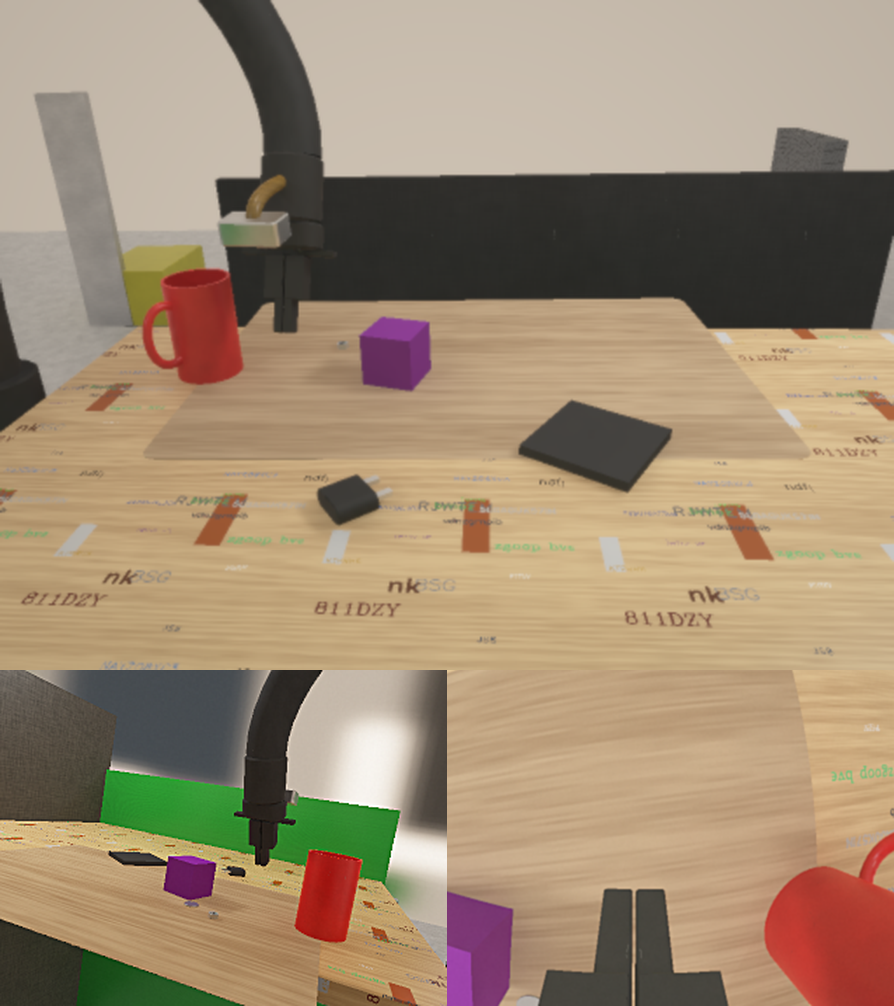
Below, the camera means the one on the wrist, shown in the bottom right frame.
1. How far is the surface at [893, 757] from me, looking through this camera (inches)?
Approximately 7 inches
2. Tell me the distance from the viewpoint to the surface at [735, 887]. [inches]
Approximately 7 inches
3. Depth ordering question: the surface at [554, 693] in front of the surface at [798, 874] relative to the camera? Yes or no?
Yes
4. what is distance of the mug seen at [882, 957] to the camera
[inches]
Approximately 4 inches
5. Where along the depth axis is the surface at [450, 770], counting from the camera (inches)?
Approximately 6 inches
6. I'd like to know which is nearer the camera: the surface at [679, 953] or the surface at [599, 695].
The surface at [599, 695]
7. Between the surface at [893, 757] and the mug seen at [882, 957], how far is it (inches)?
Approximately 6 inches
